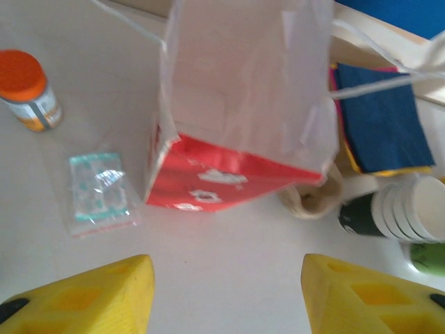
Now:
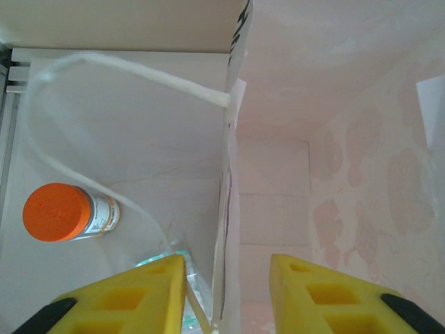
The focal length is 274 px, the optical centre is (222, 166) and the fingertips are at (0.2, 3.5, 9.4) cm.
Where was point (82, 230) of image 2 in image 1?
[35, 96]
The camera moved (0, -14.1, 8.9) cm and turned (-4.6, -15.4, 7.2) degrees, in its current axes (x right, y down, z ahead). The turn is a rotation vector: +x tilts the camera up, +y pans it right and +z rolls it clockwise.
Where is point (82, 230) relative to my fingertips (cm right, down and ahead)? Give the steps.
Match in image 1: (35, 96)
Lens distortion: small
Corrected for the turn = (35, 96) rotated by (4.6, 15.4, -7.2) degrees = (118, 100)
Shift in y = 100 − 230 = -130 px
Pixels from centre = 100 − 166 = -66 px
Depth = (focal length × move down − pixels from centre × move ahead) / shift = (274 × (-14.1) − (-66) × 8.9) / (-130) = (-3863.4 − (-587.4)) / (-130) = -3276 / (-130) = 25.2 cm
Right of the camera = (x − centre x) × depth / focal length = (82 − 222) × 25.2 / 274 = -12.9 cm
Down from the camera = (y − centre y) × depth / focal length = (230 − 166) × 25.2 / 274 = 5.9 cm
From the fingertips = (right, down, depth) − fingertips = (-12.9, 5.9, 25.2) − (0.2, 3.5, 9.4) = (-13.1, 2.4, 15.8) cm
Between the fingers? no
